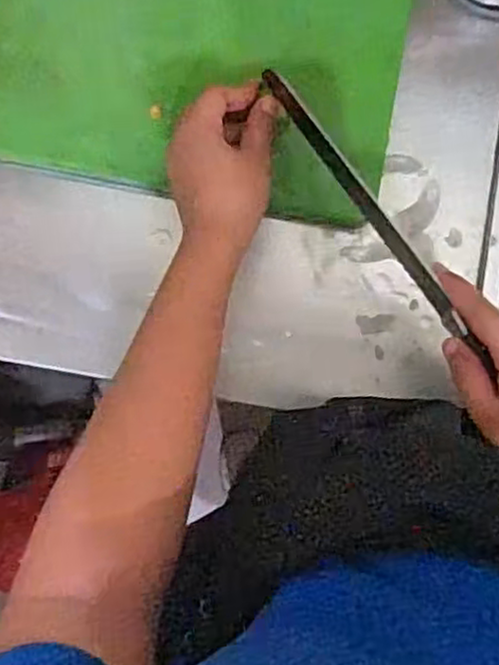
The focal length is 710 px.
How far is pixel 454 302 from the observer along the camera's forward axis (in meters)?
0.415

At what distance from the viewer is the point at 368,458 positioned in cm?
38.9

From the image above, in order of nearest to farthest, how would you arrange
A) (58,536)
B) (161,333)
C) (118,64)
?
(58,536), (161,333), (118,64)

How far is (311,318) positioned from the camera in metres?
0.503

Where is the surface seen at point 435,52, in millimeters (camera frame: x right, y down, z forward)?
(139, -209, 525)

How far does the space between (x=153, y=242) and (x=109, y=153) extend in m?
0.068

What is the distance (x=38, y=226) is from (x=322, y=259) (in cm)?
19.9

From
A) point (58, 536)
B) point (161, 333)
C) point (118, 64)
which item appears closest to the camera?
point (58, 536)

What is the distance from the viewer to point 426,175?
0.511 meters

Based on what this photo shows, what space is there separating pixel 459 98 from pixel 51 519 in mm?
398

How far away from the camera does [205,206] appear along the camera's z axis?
16.51 inches

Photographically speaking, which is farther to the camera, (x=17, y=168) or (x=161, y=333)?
(x=17, y=168)

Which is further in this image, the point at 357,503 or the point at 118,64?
the point at 118,64

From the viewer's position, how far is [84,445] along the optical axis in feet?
1.233

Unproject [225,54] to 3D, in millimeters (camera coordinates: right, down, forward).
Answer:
(-16, -194, 499)

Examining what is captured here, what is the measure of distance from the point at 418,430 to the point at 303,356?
0.130m

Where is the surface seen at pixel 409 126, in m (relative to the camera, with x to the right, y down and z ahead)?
(0.118, -0.152, 0.519)

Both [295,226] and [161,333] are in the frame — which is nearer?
[161,333]

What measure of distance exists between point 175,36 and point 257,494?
0.313m

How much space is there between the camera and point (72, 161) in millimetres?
502

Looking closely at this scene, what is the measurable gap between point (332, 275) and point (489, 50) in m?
0.206

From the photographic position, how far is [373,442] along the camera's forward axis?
39.1 cm

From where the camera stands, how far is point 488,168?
50.4 cm
